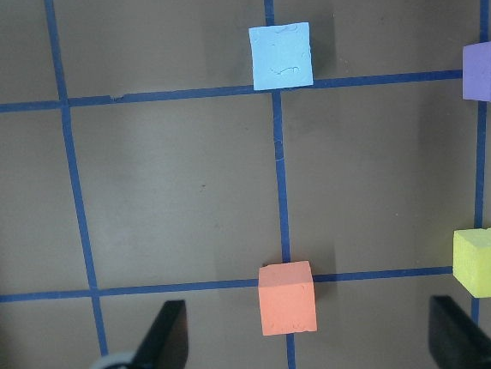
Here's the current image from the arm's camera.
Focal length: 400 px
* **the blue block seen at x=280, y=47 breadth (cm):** 5.7
